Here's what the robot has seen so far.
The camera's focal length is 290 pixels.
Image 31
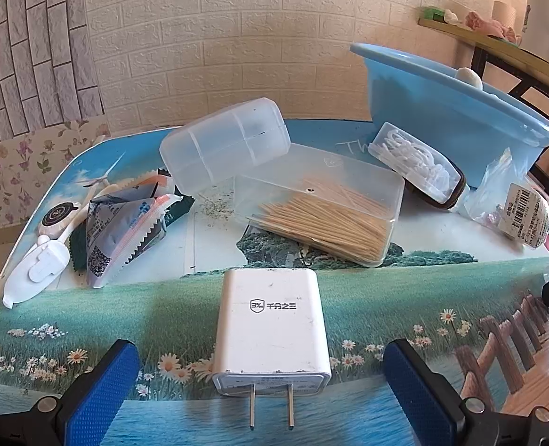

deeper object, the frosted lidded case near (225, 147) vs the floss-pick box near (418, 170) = floss-pick box
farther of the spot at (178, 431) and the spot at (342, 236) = spot at (342, 236)
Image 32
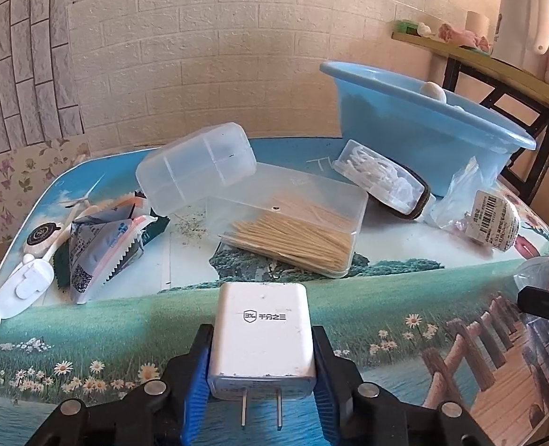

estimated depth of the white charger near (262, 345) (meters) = 0.10
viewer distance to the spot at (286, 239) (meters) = 0.17
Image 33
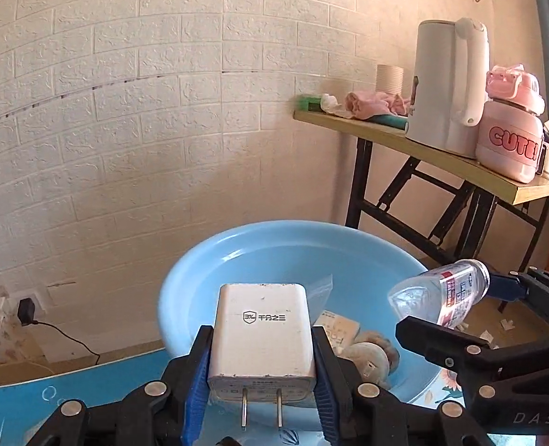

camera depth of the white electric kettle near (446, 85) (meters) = 0.34
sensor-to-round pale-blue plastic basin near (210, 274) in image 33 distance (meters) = 0.29
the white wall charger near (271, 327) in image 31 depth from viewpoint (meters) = 0.09
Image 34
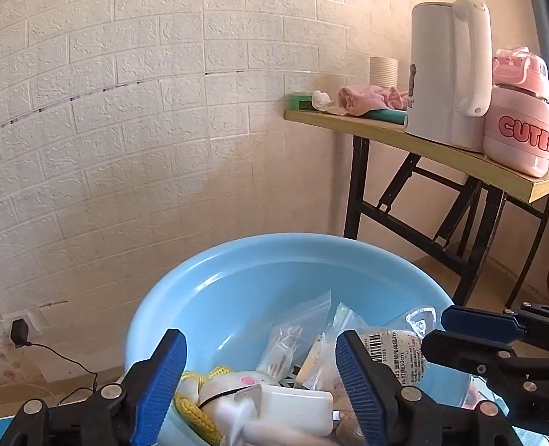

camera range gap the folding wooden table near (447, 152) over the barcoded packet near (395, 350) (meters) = 0.16
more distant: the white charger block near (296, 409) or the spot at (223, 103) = spot at (223, 103)
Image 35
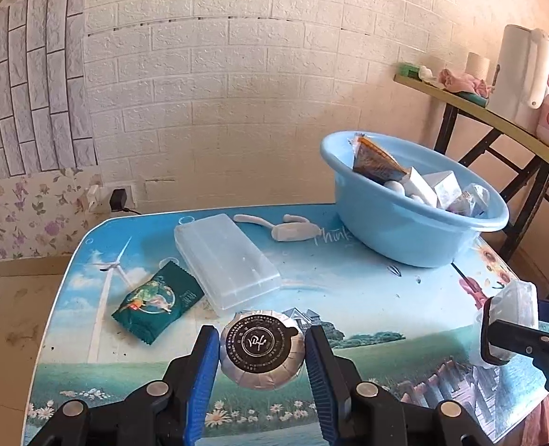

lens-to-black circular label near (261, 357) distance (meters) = 0.11
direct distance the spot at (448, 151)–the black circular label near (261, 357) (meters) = 1.04
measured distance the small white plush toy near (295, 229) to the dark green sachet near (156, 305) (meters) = 0.17
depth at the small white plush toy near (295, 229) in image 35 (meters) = 0.32
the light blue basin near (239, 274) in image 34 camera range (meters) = 0.29
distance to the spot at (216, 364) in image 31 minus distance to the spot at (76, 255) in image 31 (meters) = -0.06
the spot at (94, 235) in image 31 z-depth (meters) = 0.12
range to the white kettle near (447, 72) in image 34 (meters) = 0.30
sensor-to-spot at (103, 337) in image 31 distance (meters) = 0.11
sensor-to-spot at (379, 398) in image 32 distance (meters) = 0.07
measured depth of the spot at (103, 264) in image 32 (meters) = 0.12
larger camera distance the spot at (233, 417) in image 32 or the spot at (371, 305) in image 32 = spot at (371, 305) in image 32
